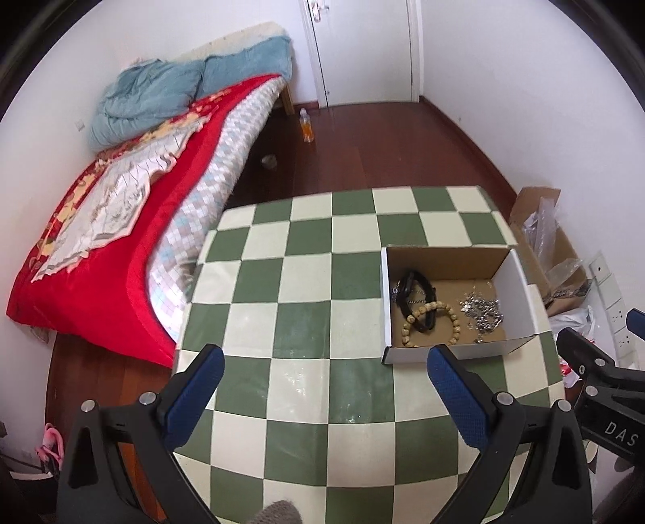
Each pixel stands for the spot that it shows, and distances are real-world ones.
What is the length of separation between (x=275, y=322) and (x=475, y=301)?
0.28 meters

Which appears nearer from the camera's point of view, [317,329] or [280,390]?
[280,390]

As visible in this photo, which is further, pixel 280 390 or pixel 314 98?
pixel 314 98

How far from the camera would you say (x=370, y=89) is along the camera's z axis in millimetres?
1759

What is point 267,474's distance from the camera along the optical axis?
217 mm

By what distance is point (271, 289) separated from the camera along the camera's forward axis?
361 millimetres

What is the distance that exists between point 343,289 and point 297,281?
0.07 metres

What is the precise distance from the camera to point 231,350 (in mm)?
315

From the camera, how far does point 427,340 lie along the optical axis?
28.4 cm

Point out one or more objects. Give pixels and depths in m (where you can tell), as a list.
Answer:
- open cardboard box (520, 278): 0.234 m
- green-and-white checkered table (306, 323): 0.324 m
- red quilt (146, 236): 0.407 m
- wooden bead bracelet (433, 323)
- black watch (408, 288): 0.289 m

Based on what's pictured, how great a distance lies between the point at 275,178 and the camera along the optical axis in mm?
1302

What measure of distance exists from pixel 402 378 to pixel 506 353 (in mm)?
145

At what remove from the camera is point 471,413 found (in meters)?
0.07

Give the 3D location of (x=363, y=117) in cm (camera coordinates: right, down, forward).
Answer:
(31.1, -124.3, 167.2)

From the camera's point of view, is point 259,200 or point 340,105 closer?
point 259,200

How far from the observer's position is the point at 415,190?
44.0cm

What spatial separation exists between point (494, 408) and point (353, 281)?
0.956 ft

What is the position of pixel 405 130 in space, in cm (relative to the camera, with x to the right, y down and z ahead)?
(57.4, -100.6, 147.1)
